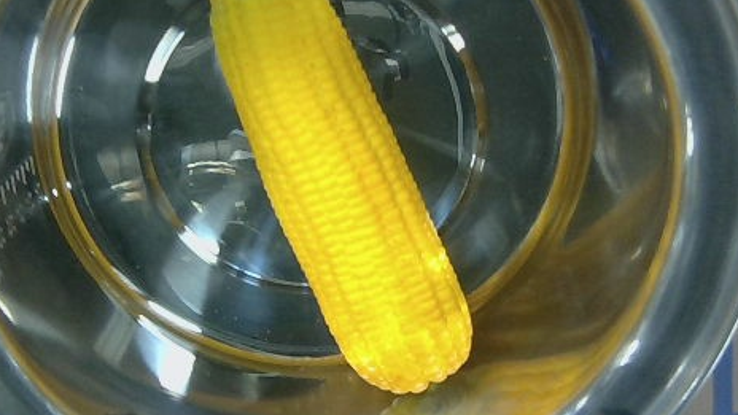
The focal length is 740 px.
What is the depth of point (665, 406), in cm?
21.4
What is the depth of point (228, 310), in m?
0.30
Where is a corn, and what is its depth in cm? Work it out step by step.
Location: (342, 193)
Edge pixels: (257, 163), (381, 109)
Apparent size = √((381 - 257)² + (163 - 109)²) = 135 px
True size ≈ 4.4 cm
Depth = focal length × true size / apparent size = 740 × 4.4 / 135 = 24.1 cm
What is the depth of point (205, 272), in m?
0.30
